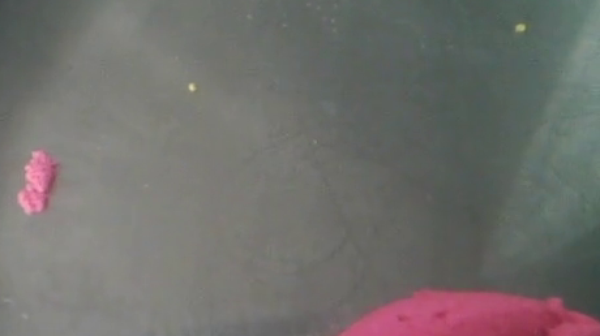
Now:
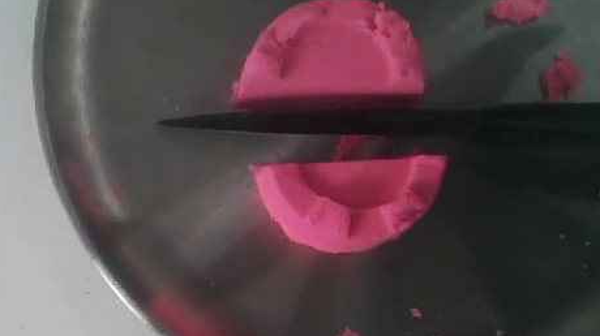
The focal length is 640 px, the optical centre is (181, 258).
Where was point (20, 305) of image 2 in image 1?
out of view
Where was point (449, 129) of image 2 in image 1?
out of view
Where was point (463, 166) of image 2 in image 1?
out of view
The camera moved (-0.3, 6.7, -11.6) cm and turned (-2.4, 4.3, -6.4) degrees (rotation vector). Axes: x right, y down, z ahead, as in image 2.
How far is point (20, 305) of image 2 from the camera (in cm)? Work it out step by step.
Match in image 1: out of view, so can't triangulate
Depth by eye ≈ 25.3 cm
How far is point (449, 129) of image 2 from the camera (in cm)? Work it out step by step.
Match in image 1: out of view, so can't triangulate
Depth by eye ≈ 23.6 cm
